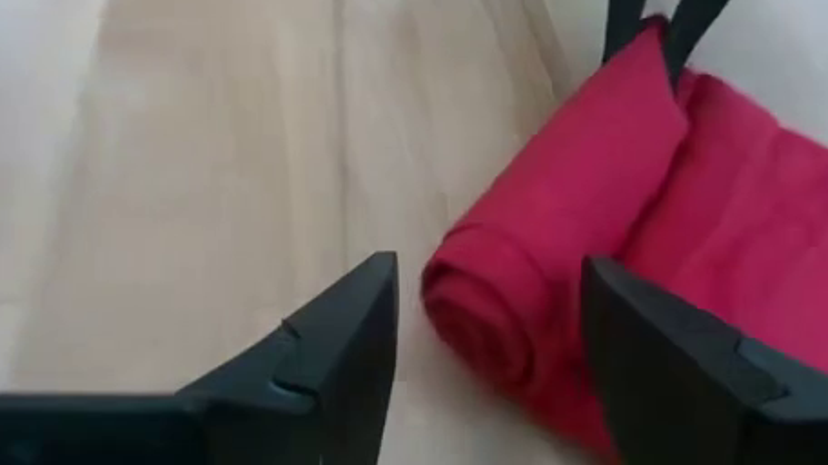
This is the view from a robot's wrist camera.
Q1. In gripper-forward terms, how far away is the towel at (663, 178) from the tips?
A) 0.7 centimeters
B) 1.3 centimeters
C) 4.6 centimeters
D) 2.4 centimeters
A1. C

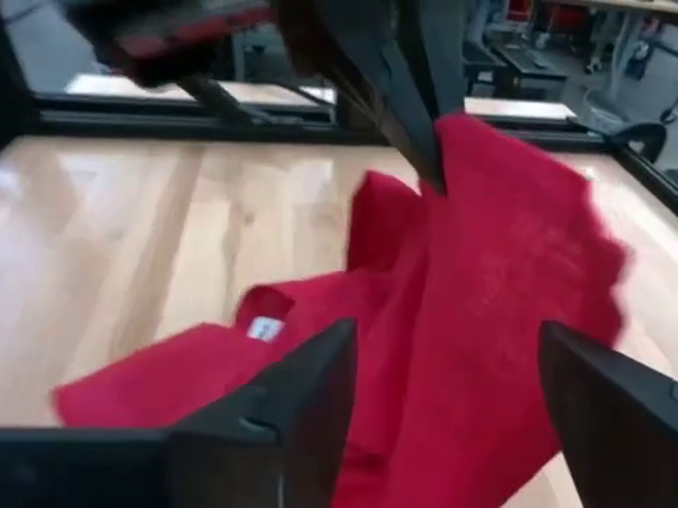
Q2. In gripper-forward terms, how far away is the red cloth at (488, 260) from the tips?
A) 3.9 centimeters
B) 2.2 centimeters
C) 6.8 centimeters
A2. B

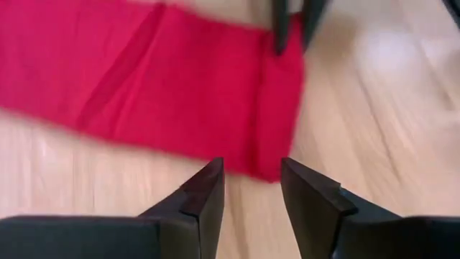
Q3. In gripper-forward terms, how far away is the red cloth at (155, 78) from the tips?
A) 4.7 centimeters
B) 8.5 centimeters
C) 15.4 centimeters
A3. B

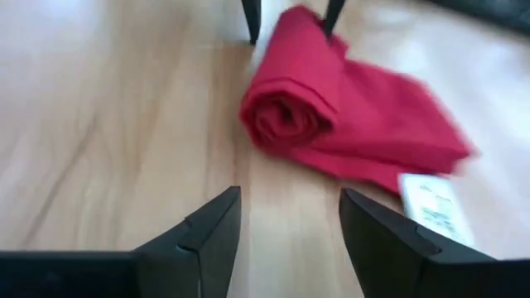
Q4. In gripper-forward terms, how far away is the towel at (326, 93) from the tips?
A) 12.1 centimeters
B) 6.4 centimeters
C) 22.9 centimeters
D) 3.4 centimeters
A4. D

